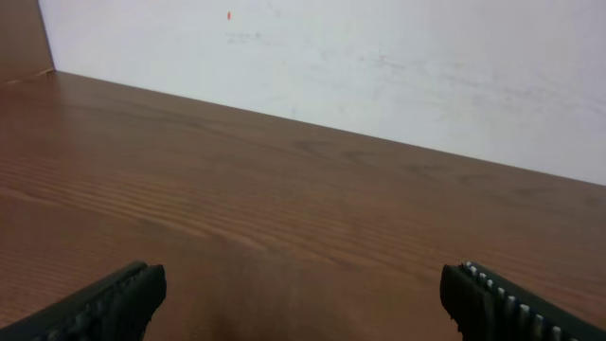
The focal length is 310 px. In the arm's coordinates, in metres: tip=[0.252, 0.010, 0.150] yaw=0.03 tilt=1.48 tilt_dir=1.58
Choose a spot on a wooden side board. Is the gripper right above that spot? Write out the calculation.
Wooden side board: pixel (304, 221)
Going straight down, the gripper lands: below the image
Error right in the image: about 0.032 m
Error up in the image: about 0.233 m
Image right, in the arm's axes = (cos(yaw), sin(yaw)) = (cos(0.03), sin(0.03)) = (1.000, 0.030)
Image up, in the arm's axes = (-sin(yaw), cos(yaw)) = (-0.030, 1.000)
Move = error right * image right + error up * image up = 0.032 * (1.000, 0.030) + 0.233 * (-0.030, 1.000) = (0.025, 0.234) m
New position = tip + move = (0.252, 0.010) + (0.025, 0.234) = (0.277, 0.244) m
Distance to move = sqrt(0.025^2 + 0.234^2) = 0.235 m
Lined up (within 0.02 m)? 0.235 >= 0.02, so no
